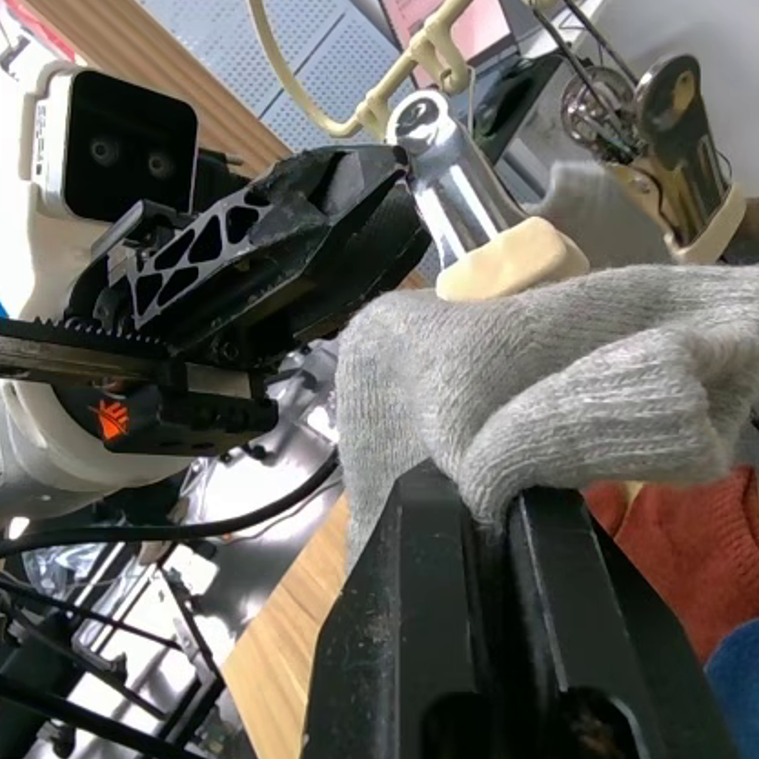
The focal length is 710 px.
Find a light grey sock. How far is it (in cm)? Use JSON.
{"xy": [610, 374], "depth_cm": 7.5}
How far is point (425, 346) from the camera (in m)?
0.096
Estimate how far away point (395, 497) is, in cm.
7.8
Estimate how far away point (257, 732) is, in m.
0.497
